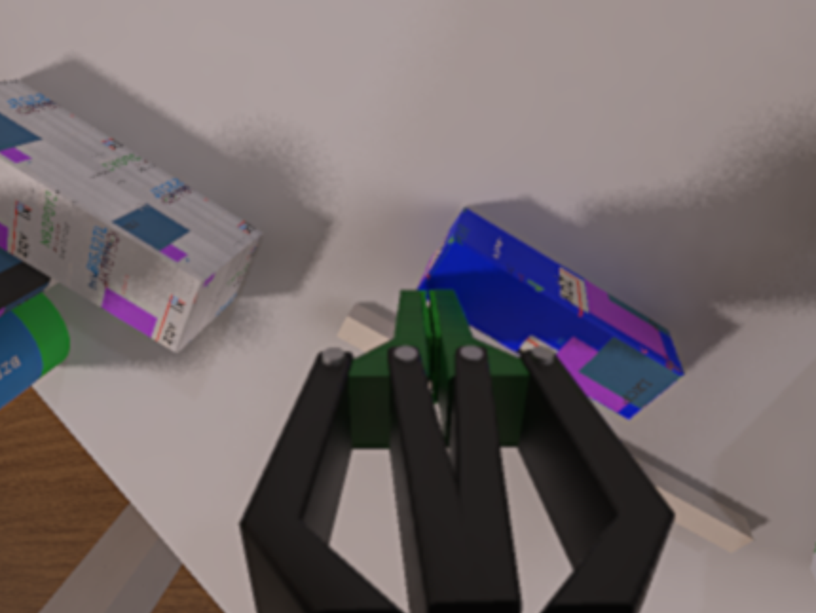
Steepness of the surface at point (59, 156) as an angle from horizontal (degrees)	90°
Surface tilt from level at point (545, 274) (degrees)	90°
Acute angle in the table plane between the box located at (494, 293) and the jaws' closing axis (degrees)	27°
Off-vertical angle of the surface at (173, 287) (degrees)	90°
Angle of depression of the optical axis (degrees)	54°
